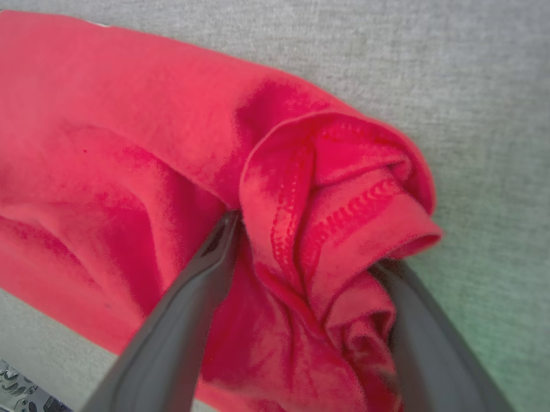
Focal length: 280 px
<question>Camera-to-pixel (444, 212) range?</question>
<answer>8 centimeters</answer>
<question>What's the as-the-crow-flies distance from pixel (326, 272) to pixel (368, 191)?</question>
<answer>3 centimeters</answer>
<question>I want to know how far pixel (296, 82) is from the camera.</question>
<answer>9 centimeters</answer>
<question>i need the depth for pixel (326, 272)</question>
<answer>8 centimeters</answer>
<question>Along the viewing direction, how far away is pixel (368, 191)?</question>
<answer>8 centimeters</answer>
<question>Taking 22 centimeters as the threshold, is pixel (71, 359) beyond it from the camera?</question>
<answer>no</answer>
